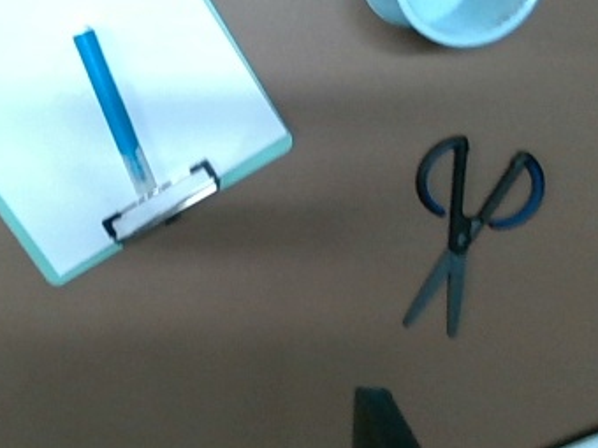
Between the spot at pixel (34, 192) and the spot at pixel (560, 389), the greater distance from the camera belongs to the spot at pixel (560, 389).
A string stretched from the spot at pixel (224, 158) to the spot at pixel (34, 192) would measure 14.8 centimetres.
The estimated depth of the spot at pixel (542, 176) from the camera is 55.1 centimetres.
Given the spot at pixel (224, 158) and the spot at pixel (595, 424), the farther one from the lens is the spot at pixel (595, 424).
